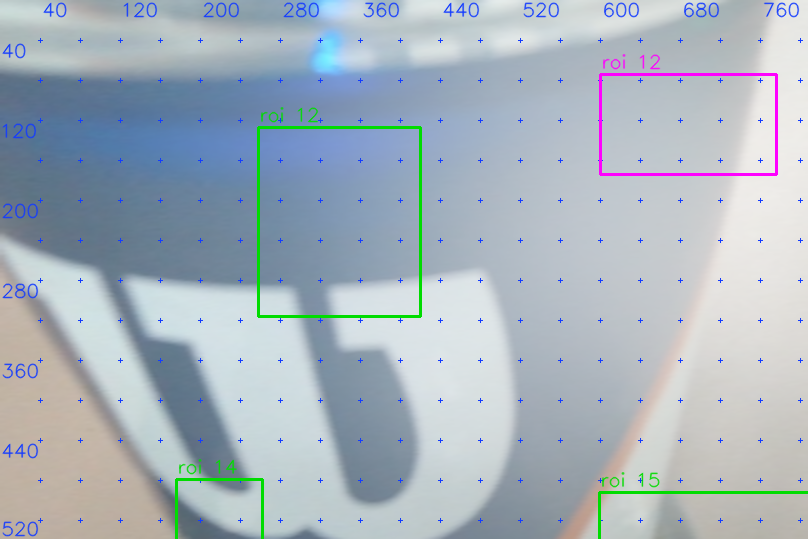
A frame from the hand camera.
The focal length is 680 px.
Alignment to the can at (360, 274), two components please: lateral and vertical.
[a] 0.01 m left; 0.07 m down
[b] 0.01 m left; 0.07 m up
[b]
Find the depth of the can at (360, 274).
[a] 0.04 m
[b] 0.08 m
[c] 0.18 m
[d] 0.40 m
[b]
